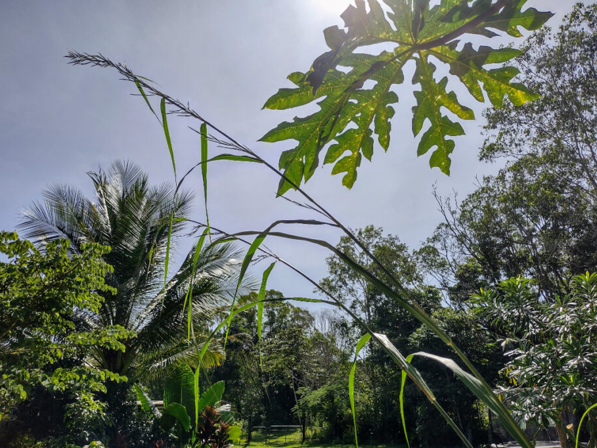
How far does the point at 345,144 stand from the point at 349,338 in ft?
48.4

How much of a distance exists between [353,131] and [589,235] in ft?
40.1

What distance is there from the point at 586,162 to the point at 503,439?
8.41 m

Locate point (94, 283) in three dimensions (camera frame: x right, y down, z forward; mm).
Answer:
(-2388, 695, 4551)

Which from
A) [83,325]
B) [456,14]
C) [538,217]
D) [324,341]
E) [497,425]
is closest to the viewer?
[456,14]

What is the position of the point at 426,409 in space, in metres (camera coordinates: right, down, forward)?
(3.60, 5.22, 11.12)

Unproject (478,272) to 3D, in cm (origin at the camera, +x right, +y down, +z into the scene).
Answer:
(589, 158, 1297)

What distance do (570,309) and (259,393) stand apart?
15.4 m

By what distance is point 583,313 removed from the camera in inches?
124

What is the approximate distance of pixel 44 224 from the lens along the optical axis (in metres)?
7.77

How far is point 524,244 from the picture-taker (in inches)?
448

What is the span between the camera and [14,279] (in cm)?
420

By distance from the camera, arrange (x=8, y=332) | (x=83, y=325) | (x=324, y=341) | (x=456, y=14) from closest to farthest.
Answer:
(x=456, y=14), (x=8, y=332), (x=83, y=325), (x=324, y=341)

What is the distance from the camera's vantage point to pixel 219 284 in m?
8.35

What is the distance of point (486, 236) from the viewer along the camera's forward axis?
1192 centimetres

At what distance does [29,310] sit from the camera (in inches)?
165

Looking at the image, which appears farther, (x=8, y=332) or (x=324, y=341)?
(x=324, y=341)

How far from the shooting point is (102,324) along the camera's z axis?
7.80m

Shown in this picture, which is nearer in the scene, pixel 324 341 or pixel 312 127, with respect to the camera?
pixel 312 127

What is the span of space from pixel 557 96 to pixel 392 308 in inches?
316

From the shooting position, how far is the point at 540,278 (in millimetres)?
11167

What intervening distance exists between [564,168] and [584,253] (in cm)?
244

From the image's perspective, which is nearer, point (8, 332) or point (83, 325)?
point (8, 332)
